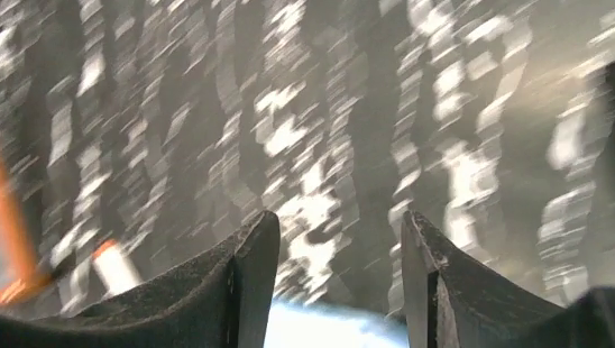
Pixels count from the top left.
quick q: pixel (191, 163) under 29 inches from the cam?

yes

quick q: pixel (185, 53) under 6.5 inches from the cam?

no

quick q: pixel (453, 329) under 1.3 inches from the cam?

no

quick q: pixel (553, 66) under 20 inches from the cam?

yes

